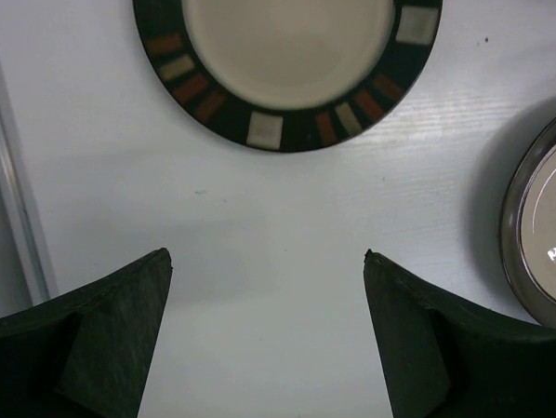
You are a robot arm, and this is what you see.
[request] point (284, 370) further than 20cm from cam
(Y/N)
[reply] Y
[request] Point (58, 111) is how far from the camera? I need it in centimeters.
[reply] About 29.4cm from the camera.
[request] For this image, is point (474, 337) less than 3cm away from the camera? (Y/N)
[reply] N
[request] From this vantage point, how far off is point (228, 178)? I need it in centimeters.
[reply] Close to 30.6cm.
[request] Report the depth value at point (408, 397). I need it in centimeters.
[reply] Its depth is about 9.8cm.
